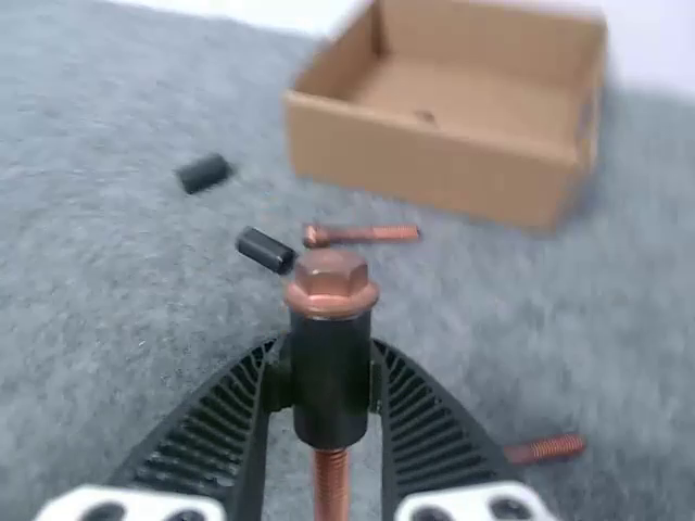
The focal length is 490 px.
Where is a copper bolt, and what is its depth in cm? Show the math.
Location: (319, 236)
Edges: (303, 236), (419, 236)
Size in pixels = 419 - 303 = 116 px
True size: about 7.4 cm
Depth = focal length * true size / size in pixels = 490 * 7.4 / 116 = 31.3 cm
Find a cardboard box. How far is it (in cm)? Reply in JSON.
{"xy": [459, 105], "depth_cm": 40.6}
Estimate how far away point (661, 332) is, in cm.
27.5
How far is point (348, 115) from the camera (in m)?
0.298
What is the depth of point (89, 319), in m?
0.285
